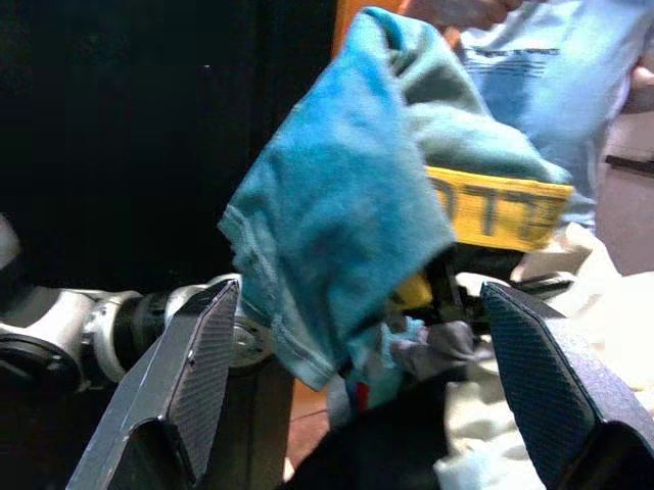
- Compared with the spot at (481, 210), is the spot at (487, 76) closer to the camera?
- no
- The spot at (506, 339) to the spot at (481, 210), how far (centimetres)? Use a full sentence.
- The spot at (506, 339) and the spot at (481, 210) sit about 10.2 cm from each other.
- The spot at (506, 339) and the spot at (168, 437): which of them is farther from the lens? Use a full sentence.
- Between the spot at (168, 437) and the spot at (506, 339), the one that lies farther from the camera is the spot at (506, 339).
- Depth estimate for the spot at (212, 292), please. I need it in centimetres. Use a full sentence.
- The distance from the camera to the spot at (212, 292) is 10.4 cm.
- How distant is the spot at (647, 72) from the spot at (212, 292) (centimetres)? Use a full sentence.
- From the spot at (212, 292) to the spot at (647, 72) it is 92.6 cm.
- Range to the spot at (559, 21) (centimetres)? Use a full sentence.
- The photo places the spot at (559, 21) at a depth of 68.8 cm.
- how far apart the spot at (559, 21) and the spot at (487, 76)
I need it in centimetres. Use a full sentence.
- The straight-line distance between the spot at (559, 21) and the spot at (487, 76) is 13.2 cm.
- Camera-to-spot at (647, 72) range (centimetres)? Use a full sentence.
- The spot at (647, 72) has a depth from the camera of 73.5 cm.
